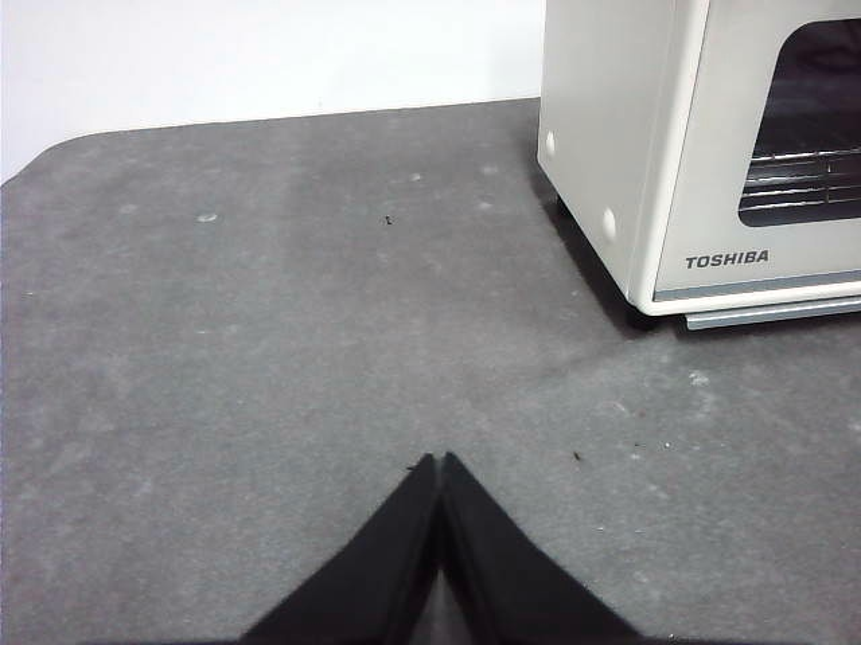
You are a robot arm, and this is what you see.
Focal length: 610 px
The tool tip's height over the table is one hundred fifteen millimetres.
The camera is two hundred eleven millimetres above the table.
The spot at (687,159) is one hundred nine millimetres above the table.
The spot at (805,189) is eighty-nine millimetres above the table.
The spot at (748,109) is one hundred twenty-nine millimetres above the table.
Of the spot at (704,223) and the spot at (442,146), the spot at (704,223) is higher.
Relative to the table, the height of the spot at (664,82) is one hundred thirty-nine millimetres.
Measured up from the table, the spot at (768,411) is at zero millimetres.
